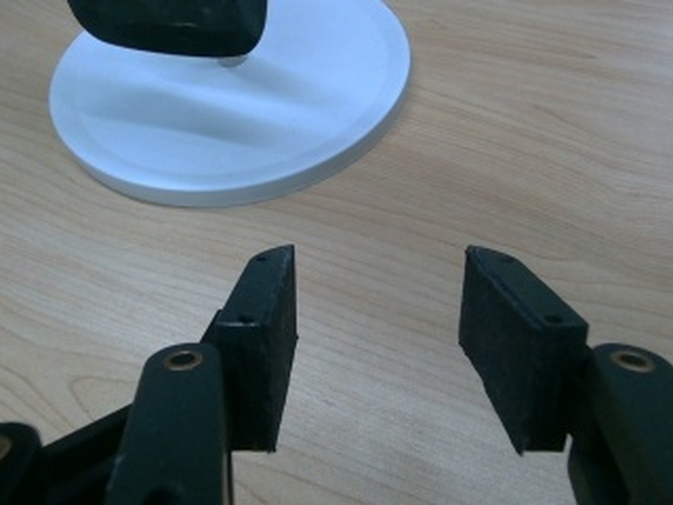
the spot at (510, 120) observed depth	24.5 cm.
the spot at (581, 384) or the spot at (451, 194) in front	The spot at (581, 384).
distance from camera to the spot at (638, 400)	6.0 cm.
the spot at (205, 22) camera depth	18.8 cm.
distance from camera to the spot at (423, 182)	22.4 cm.
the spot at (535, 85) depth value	25.9 cm.
